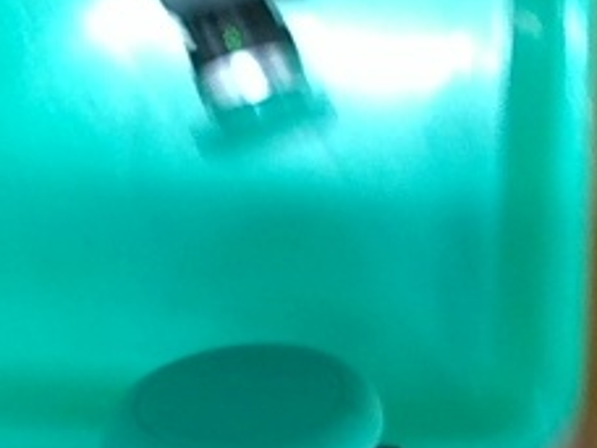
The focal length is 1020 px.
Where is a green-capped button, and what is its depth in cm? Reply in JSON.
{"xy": [234, 430], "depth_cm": 13.8}
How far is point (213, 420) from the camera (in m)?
0.141
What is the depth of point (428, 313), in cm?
29.7
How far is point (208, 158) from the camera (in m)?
0.296
